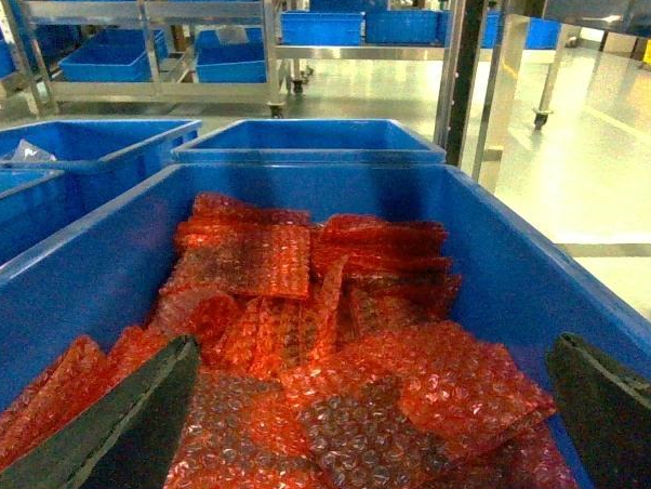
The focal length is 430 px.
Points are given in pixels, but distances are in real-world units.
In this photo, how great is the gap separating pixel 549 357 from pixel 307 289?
0.296 m

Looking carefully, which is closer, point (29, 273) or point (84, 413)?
point (84, 413)

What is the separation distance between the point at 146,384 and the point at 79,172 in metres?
0.547

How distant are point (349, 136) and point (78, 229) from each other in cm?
72.7

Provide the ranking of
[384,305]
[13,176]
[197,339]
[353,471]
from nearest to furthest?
[353,471]
[197,339]
[384,305]
[13,176]

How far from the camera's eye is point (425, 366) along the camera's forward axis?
0.265 m

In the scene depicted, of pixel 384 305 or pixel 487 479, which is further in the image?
pixel 384 305

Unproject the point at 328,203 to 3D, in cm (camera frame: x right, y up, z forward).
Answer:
(0.3, 5.1, 55.0)

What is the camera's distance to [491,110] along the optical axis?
2.473 ft

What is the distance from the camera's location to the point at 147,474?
7.8cm

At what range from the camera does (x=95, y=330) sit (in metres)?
0.324

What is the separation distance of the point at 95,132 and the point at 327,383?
920 millimetres

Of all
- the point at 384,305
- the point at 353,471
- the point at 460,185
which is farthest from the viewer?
the point at 460,185

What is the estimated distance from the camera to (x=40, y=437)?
228mm

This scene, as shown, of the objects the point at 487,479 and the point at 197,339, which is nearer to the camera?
the point at 487,479

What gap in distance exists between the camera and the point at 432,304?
0.440 m

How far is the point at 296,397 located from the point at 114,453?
0.688 ft

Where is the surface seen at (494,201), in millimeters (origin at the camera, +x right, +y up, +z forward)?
(154, 39, 392)

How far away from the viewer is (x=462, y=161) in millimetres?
871

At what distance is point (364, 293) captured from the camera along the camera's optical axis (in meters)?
0.430

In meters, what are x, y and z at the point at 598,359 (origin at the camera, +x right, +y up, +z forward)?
(0.058, -0.024, 0.090)

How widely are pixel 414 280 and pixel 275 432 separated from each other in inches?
9.46

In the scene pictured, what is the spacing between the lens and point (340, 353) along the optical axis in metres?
0.300
